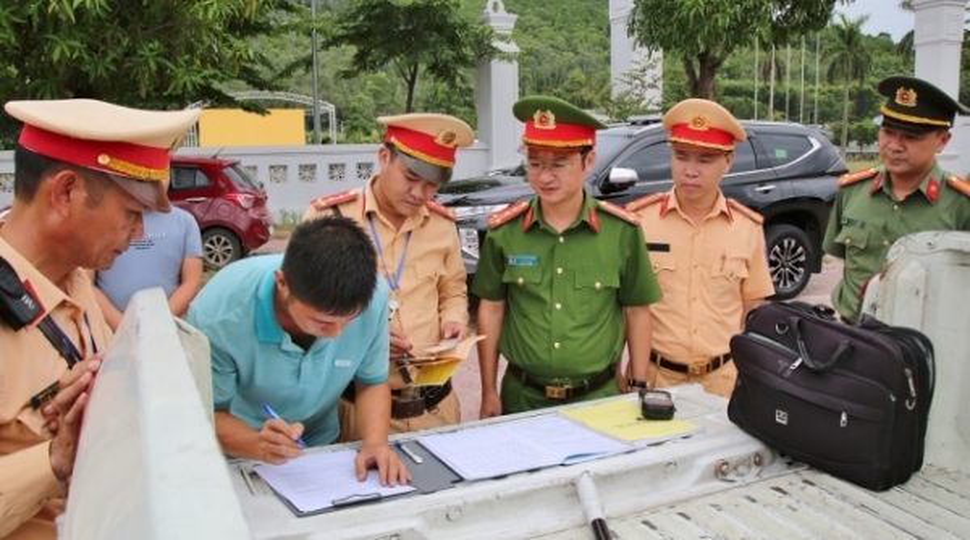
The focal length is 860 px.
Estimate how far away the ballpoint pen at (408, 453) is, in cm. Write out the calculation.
Edges: (397, 441), (422, 463)
Real span across the line of sight ≈ 7.3 cm
Apparent span = √((422 - 397)² + (463 - 441)²) = 33 px
Distance = focal length × real span / apparent span = 860 × 7.3 / 33 = 190.2 cm
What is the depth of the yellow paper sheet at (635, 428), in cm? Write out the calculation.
Edges: (561, 411), (698, 427)
Real span across the line of sight ≈ 32.5 cm
Apparent span = √((698 - 561)² + (427 - 411)²) = 138 px
Distance = focal length × real span / apparent span = 860 × 32.5 / 138 = 202.5 cm
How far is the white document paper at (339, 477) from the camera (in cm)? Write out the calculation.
Edges: (254, 466), (414, 490)
Real span across the line of sight ≈ 31.6 cm
Apparent span = √((414 - 254)² + (490 - 466)²) = 162 px
Distance = focal length × real span / apparent span = 860 × 31.6 / 162 = 167.8 cm
